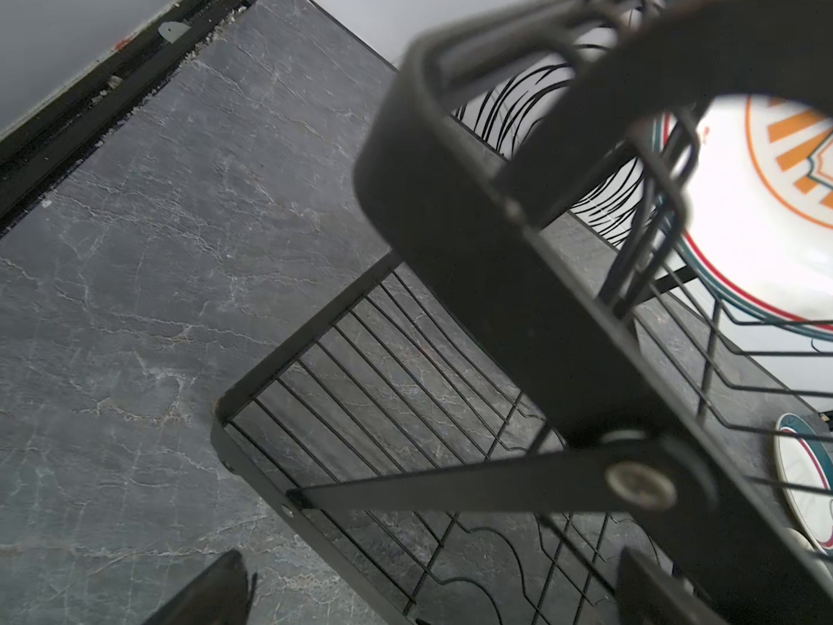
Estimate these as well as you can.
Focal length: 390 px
how far is the black dish rack at (x=380, y=419) in front of gripper along the direction its pointing
Measure in centimeters. Tell me briefly. 17.9 centimetres forward.
Does the end effector need a leftward or rightward shift to align with the black dish rack at (x=380, y=419)? Tell me briefly. Looks like left.
